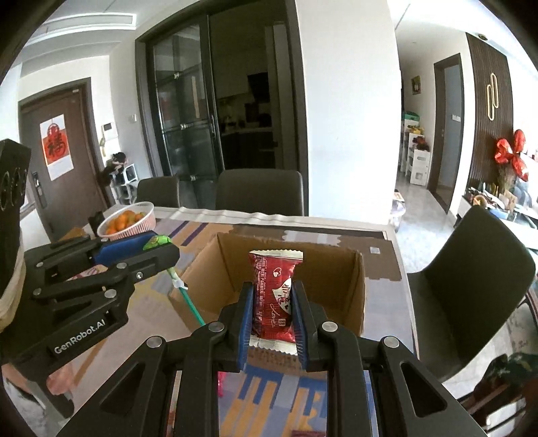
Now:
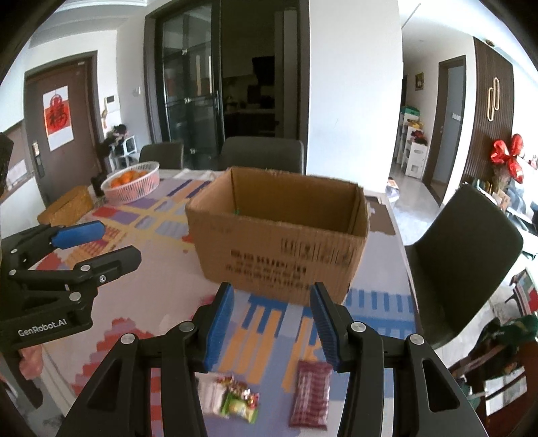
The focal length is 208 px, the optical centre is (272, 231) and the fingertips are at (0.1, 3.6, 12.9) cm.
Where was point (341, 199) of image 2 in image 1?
[338, 268]
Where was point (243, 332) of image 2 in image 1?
[240, 402]
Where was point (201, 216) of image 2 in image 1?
[193, 291]
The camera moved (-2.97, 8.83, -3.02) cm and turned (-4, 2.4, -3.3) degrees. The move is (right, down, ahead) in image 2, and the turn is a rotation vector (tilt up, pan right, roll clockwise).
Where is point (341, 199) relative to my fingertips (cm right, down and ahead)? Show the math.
Same point in image 1: (338, 268)
Lens distortion: small
Corrected for the turn = (338, 268) rotated by (4, -2.4, 3.3) degrees = (326, 256)
Disparity in y = 256 - 199 = 57 px
Pixels from centre = 256 - 231 = 25 px
Depth = (focal length * move down - pixels from centre * move ahead) / disparity = (208 * 8.83 - 25 * (-3.02)) / 57 = (1836.64 - (-75.5)) / 57 = 1912.14 / 57 = 33.5 cm
Right of the camera ≈ 11.6 cm
Down from the camera ≈ -5.5 cm
From the fingertips = (right, down, depth) - fingertips = (11.6, -5.5, 33.5) - (0.1, 3.6, 12.9) = (11.5, -9.1, 20.6) cm
Is that point where the fingertips would close? no
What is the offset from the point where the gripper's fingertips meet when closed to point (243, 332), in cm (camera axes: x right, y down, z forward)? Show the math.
Same point in image 1: (240, 402)
Lens distortion: too large to triangulate
Depth ≈ 27.0 cm
Right of the camera ≈ -4.0 cm
Down from the camera ≈ 14.4 cm
From the fingertips = (right, down, depth) - fingertips = (-4.0, 14.4, 27.0) - (0.1, 3.6, 12.9) = (-4.1, 10.8, 14.1) cm
Is that point where the fingertips would close? no
